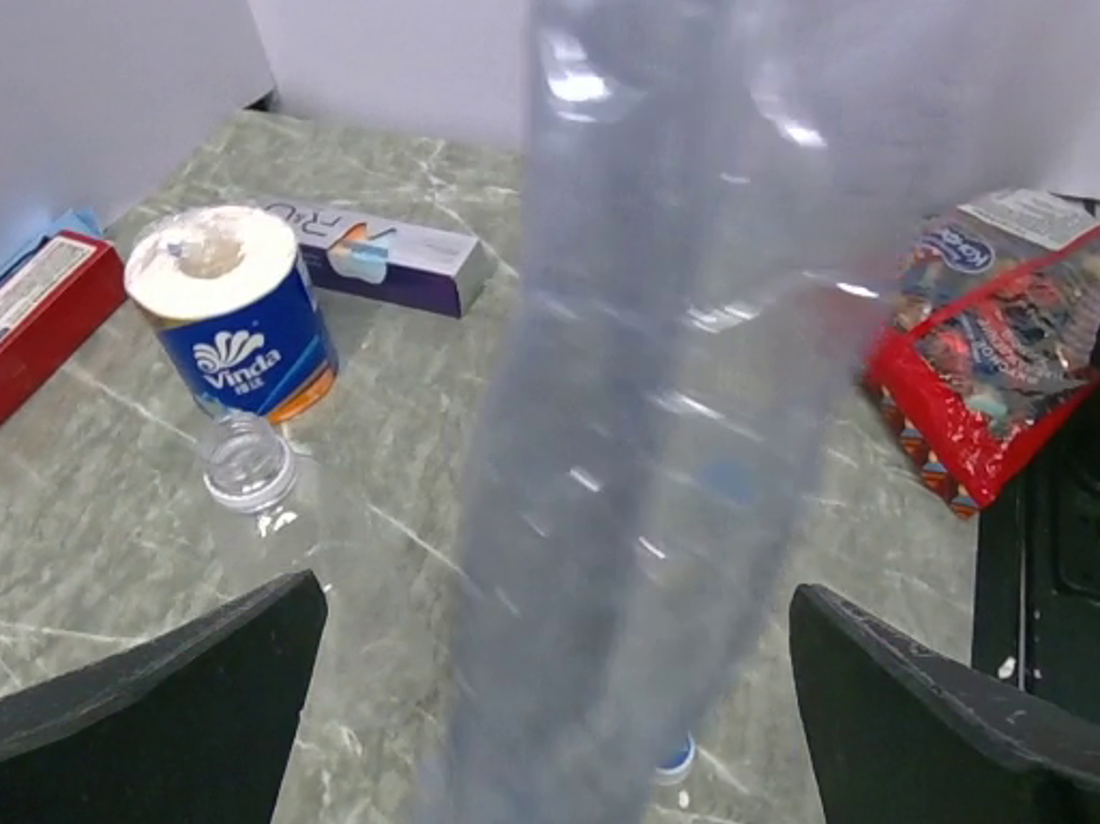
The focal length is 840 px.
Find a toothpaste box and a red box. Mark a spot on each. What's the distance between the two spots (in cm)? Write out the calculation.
Toothpaste box: pixel (357, 252), depth ~ 61.6 cm
Red box: pixel (9, 346), depth ~ 56.7 cm
Gap in the image plane ~ 23.8 cm
Depth gap = 61.6 - 56.7 = 4.9 cm
Straight-line distance = sqrt(gap in the image plane**2 + depth gap**2) = sqrt(23.8**2 + 4.9**2) = 24.3 cm
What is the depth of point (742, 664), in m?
0.46
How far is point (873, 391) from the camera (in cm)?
56.4
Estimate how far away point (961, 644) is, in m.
0.47
